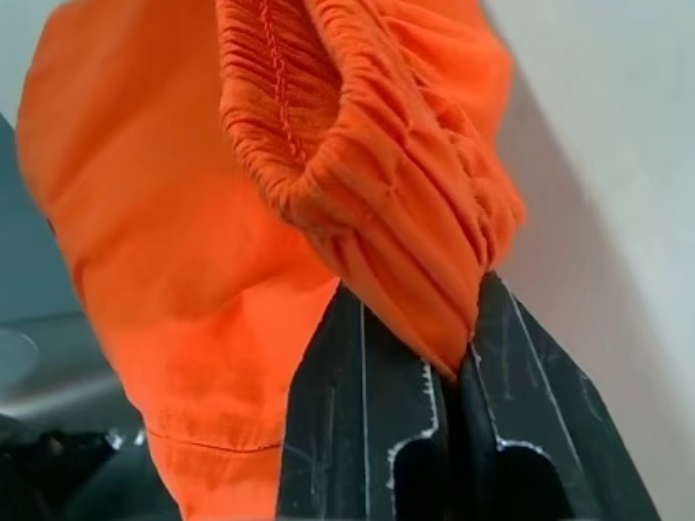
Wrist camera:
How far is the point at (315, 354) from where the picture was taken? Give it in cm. 7
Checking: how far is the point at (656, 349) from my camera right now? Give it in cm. 19
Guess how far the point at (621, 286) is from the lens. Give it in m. 0.20
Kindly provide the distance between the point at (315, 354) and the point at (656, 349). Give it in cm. 16
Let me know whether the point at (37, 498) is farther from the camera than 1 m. no
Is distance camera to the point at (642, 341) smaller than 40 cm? yes
